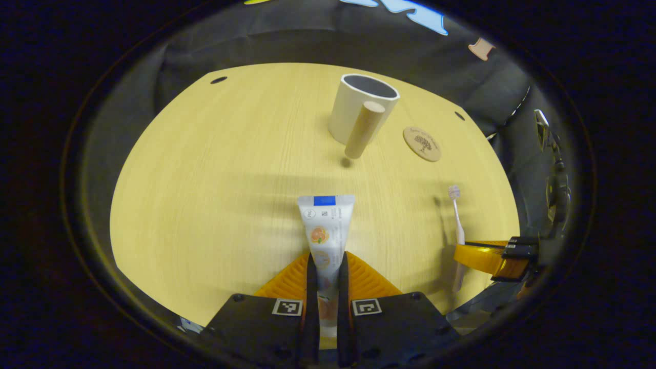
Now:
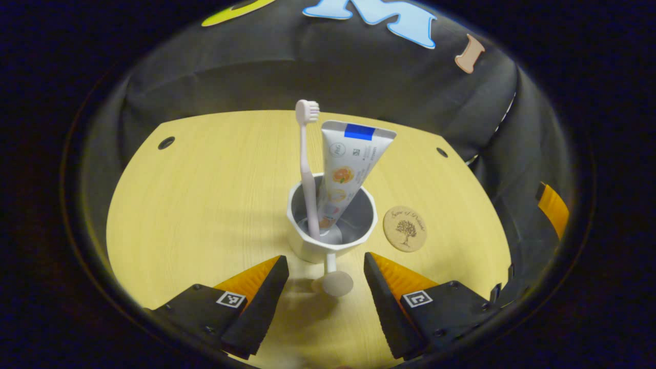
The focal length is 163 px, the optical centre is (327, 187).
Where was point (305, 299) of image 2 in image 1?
hidden
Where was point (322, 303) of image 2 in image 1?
hidden
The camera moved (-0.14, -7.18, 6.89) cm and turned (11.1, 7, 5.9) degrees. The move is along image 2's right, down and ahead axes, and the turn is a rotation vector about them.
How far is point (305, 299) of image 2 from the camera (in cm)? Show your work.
Same point in image 1: hidden, so can't triangulate
Depth by eye ≈ 17.1 cm
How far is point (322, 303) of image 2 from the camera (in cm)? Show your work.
Same point in image 1: hidden, so can't triangulate
Depth by eye ≈ 17.0 cm
